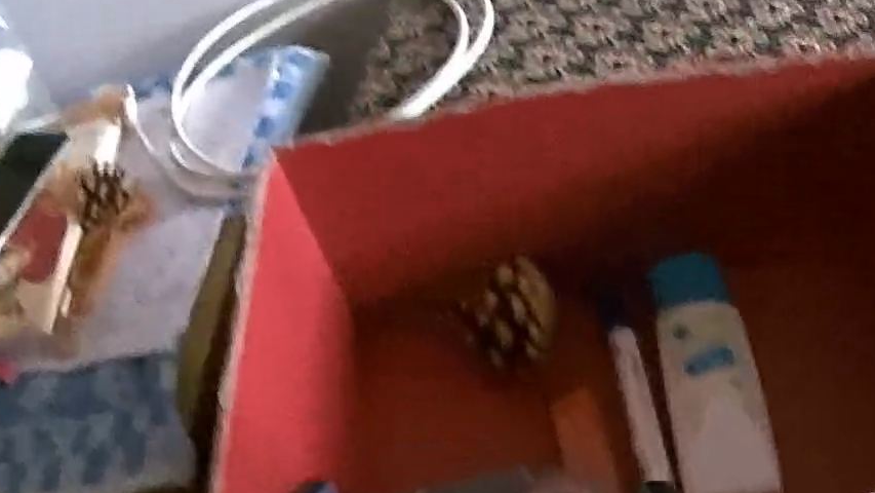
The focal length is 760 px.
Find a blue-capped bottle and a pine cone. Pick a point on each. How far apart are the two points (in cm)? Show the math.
Blue-capped bottle: pixel (713, 388), depth ≈ 30.5 cm
Pine cone: pixel (508, 318), depth ≈ 31.5 cm
Difference in the image plane ≈ 8.9 cm
Depth difference = 31.5 - 30.5 = 1.0 cm
Distance = sqrt(difference in the image plane^2 + depth difference^2) = sqrt(8.9^2 + 1.0^2) = 9.0 cm
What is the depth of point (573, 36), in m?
0.511
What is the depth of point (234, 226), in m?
0.461
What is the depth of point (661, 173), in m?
0.311
